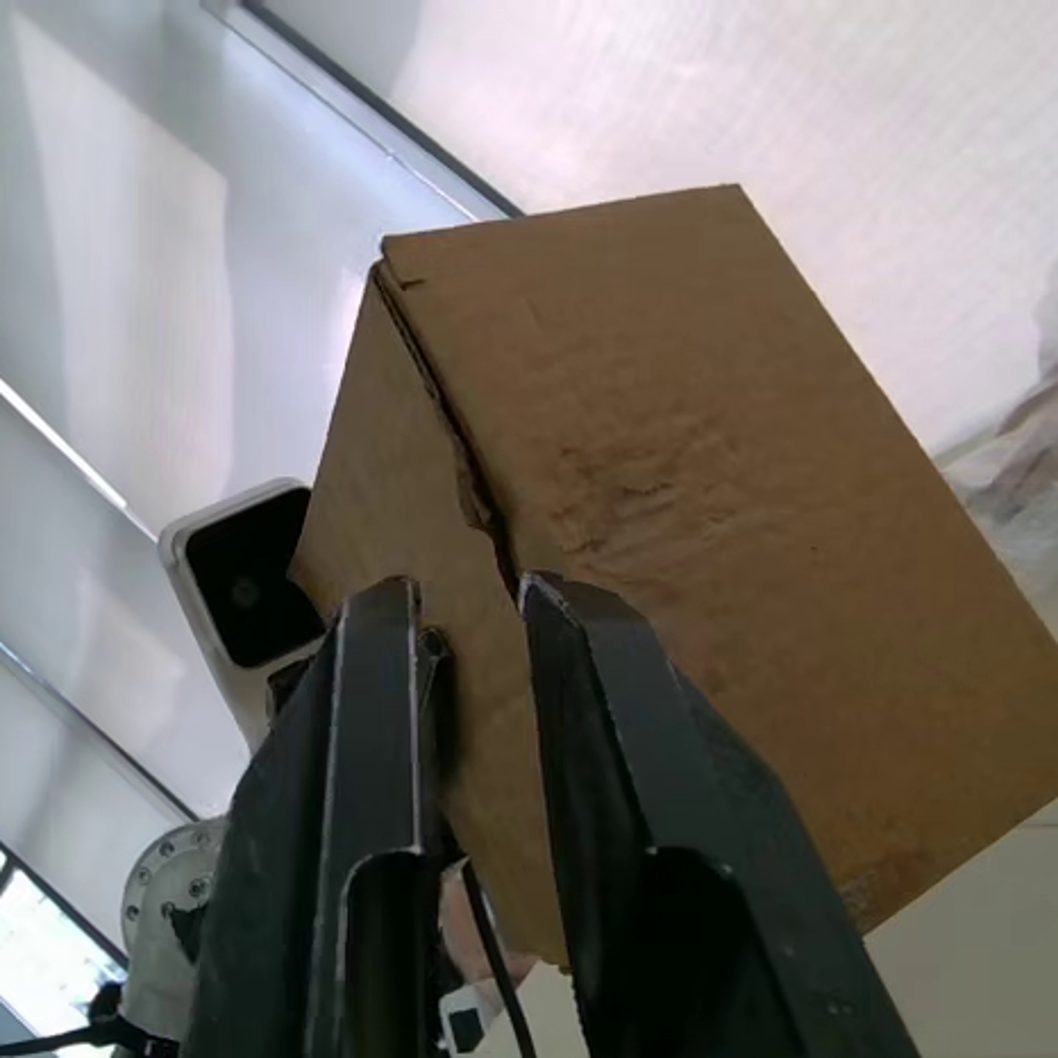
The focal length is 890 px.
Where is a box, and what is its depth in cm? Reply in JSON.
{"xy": [611, 396], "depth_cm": 12.1}
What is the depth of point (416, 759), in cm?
6.8
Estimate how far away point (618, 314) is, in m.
0.127
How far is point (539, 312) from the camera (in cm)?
12.3
